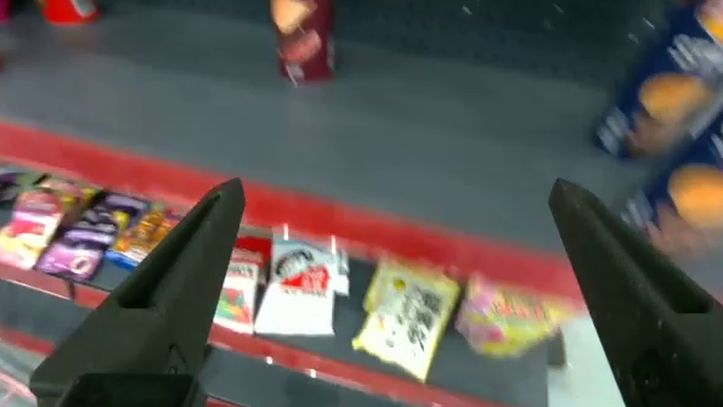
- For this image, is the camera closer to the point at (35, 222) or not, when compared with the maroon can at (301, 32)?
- nope
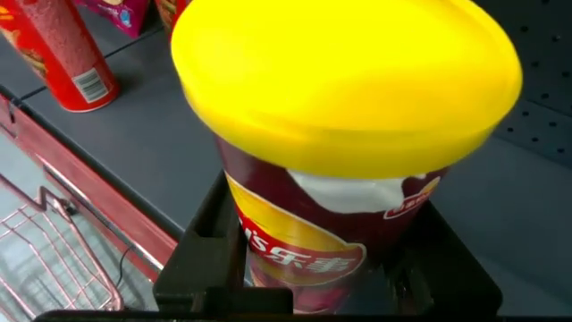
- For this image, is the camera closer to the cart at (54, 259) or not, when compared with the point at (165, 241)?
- nope
